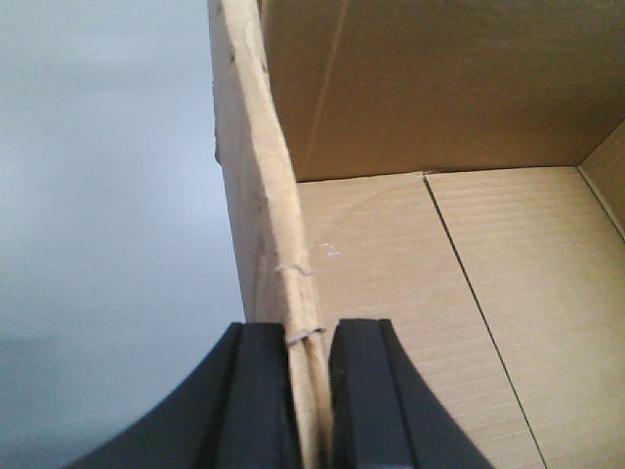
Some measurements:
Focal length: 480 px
Euclidean distance the spot at (x=418, y=162) to the brown cardboard carton seen at (x=459, y=284) ... 9.1 centimetres.
the brown cardboard carton seen at (x=459, y=284) z-depth ... 33.0 centimetres.
proximity winner the spot at (x=418, y=162) vs the spot at (x=357, y=335) ... The spot at (x=357, y=335).
d_depth(the spot at (x=521, y=165), the spot at (x=240, y=78)) ... 27.1 centimetres.
nearest pick (the spot at (x=283, y=111), the spot at (x=419, y=147)) ... The spot at (x=283, y=111).
the spot at (x=494, y=96) observed depth ... 31.6 centimetres.
measured distance the spot at (x=419, y=147) to the spot at (x=283, y=111) ... 10.4 centimetres.
